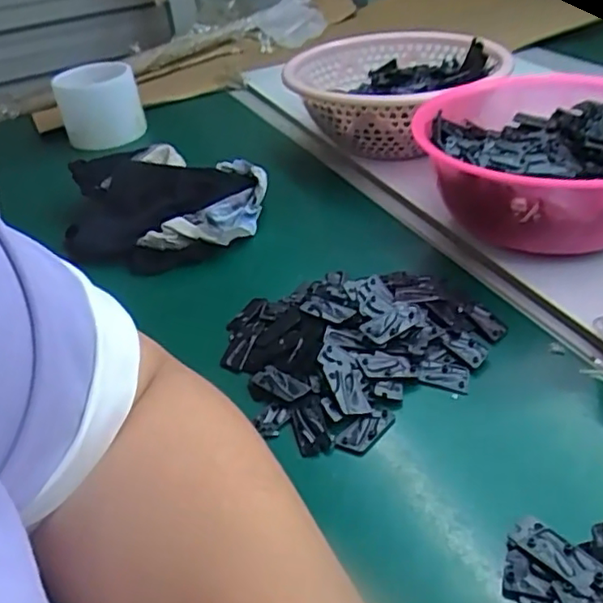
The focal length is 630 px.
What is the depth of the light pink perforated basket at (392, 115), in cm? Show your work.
Edge pixels: (282, 70), (510, 70)
Real size ≈ 22.5 cm
Apparent size = 510 - 282 = 228 px
Depth = focal length * real size / apparent size = 630 * 22.5 / 228 = 62.2 cm
